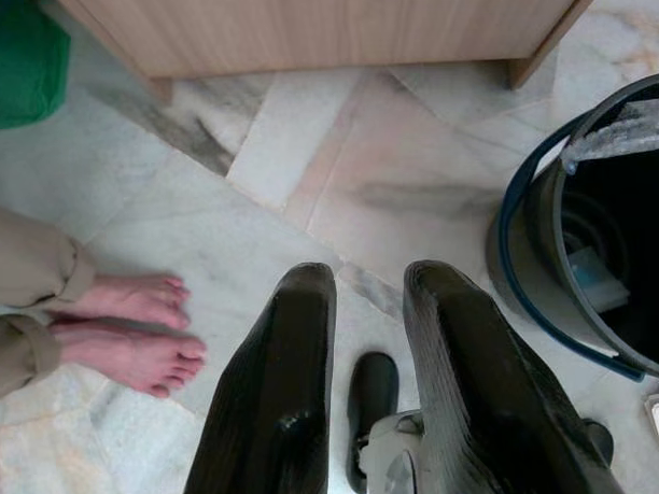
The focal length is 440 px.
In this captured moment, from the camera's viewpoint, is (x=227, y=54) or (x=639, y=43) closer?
(x=227, y=54)

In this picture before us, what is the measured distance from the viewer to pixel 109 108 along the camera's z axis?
0.707m

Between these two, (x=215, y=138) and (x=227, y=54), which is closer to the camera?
(x=227, y=54)

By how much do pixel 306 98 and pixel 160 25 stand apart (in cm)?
25.4

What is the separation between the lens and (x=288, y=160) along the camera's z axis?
68.8 cm

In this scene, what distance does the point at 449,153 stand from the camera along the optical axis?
0.683m

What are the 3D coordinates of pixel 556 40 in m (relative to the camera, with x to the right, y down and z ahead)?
(0.293, -0.267, 0.552)

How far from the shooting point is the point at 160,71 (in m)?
0.605

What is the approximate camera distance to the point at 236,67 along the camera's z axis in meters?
0.602

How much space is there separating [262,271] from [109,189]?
27.8 centimetres

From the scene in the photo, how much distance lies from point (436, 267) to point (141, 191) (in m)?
0.685

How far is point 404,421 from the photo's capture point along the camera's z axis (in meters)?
0.359

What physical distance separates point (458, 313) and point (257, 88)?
698 mm

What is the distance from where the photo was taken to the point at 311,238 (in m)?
0.673

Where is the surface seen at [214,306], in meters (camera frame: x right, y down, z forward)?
(-0.174, 0.091, 0.668)

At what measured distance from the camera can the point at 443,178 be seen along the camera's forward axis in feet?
2.228

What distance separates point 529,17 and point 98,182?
654 mm

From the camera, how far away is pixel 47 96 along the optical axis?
0.695m

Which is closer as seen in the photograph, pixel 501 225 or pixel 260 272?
pixel 501 225

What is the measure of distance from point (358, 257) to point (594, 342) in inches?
13.43

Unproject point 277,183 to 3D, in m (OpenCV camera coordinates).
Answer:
(-0.081, -0.099, 0.684)
